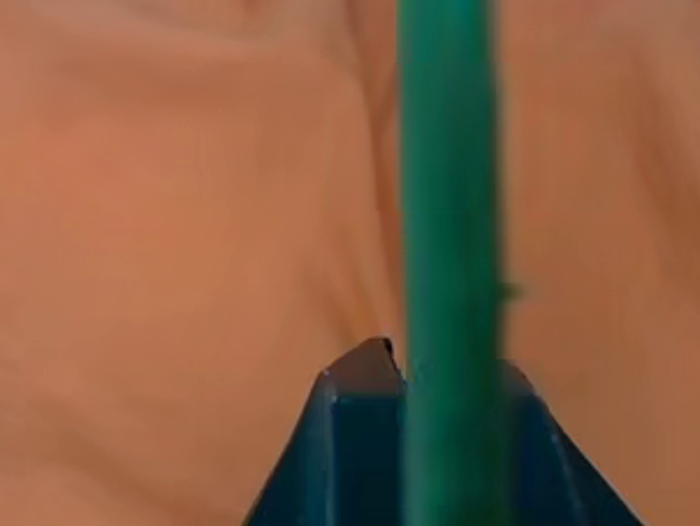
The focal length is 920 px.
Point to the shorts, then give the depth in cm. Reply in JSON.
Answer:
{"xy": [1, 464], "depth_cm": 20.1}

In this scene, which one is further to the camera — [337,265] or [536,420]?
[337,265]

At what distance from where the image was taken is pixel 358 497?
6.6 cm

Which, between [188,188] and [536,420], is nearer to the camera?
[536,420]

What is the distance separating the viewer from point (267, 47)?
0.756ft

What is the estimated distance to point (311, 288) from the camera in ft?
0.689

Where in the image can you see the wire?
(450, 230)

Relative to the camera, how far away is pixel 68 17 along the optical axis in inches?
9.52

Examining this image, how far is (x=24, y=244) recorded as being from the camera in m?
0.227

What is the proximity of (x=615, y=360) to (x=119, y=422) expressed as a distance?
0.365ft

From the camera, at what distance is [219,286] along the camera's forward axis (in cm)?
21.5

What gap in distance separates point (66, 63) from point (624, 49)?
140 millimetres

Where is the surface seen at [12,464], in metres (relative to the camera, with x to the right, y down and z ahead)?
(-0.077, 0.046, 0.201)

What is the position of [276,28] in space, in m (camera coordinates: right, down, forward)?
(-0.019, -0.059, 0.233)

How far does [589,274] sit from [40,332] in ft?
0.426

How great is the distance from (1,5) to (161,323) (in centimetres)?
10.2

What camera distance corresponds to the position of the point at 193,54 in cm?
23.3

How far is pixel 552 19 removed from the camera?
23.1 cm

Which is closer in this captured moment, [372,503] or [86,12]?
[372,503]
